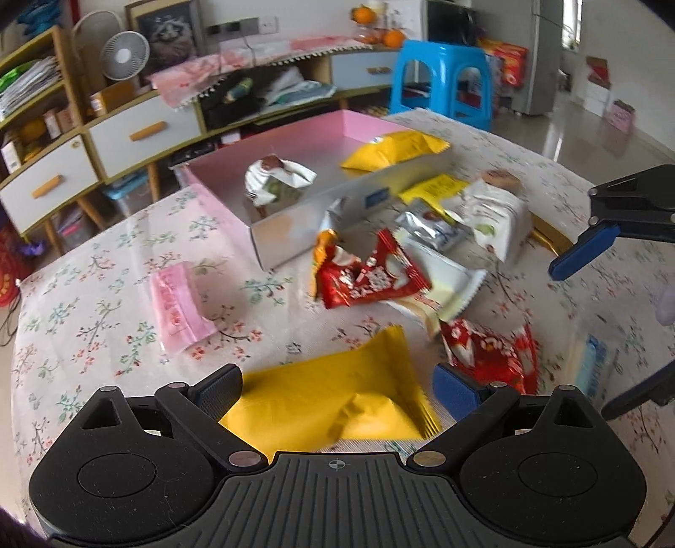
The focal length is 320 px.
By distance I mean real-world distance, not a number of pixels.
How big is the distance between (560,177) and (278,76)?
3.484 feet

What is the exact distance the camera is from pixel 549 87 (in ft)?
4.914

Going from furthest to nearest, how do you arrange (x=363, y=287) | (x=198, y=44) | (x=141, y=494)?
(x=198, y=44) > (x=363, y=287) > (x=141, y=494)

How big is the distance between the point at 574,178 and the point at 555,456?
1.589ft

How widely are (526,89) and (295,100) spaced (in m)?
1.511

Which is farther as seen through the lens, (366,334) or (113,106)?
(113,106)

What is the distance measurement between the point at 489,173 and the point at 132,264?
40.6 centimetres

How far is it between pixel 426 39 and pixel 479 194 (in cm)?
137.0

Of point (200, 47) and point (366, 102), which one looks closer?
point (200, 47)

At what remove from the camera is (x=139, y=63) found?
681 millimetres

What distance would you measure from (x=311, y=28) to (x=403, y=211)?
1.377 metres

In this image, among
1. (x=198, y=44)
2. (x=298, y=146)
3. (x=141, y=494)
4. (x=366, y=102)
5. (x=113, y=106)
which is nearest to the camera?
(x=141, y=494)

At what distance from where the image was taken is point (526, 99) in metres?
1.463

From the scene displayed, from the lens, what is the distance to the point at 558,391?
0.259 ft

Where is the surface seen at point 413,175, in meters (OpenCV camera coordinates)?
(0.076, -0.118, 0.298)

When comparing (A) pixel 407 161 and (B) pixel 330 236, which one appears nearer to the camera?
(B) pixel 330 236

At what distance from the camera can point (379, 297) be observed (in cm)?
20.2

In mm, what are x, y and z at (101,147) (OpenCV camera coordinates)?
(-748, -453, 701)

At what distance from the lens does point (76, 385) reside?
18.5cm

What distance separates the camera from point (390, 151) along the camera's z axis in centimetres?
28.8

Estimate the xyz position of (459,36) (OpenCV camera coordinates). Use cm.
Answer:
(62.0, -131.2, 113.5)

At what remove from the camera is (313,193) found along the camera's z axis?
32.9cm

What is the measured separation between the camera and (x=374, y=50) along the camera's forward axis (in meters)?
1.035
